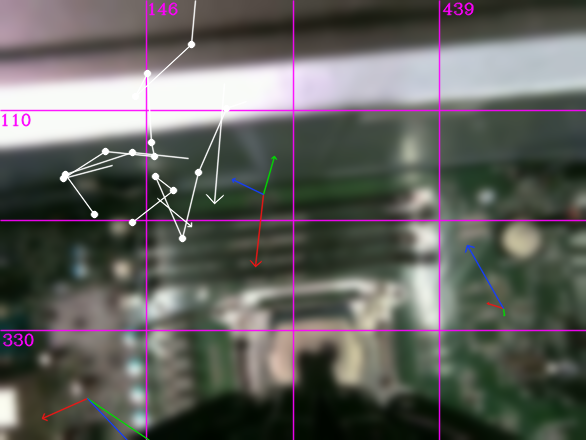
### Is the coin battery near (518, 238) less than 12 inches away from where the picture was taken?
Yes

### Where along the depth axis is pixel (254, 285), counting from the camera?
7.6 inches

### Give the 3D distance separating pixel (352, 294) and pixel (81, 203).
5.9 inches

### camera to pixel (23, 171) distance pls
4.7 inches

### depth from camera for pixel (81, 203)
7.5 inches

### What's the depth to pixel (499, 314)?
7.6 inches

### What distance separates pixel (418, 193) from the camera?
7.0 inches

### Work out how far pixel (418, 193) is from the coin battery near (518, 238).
2.4 inches

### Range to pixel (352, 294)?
7.5 inches

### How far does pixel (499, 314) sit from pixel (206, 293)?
6.2 inches

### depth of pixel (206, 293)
7.6 inches

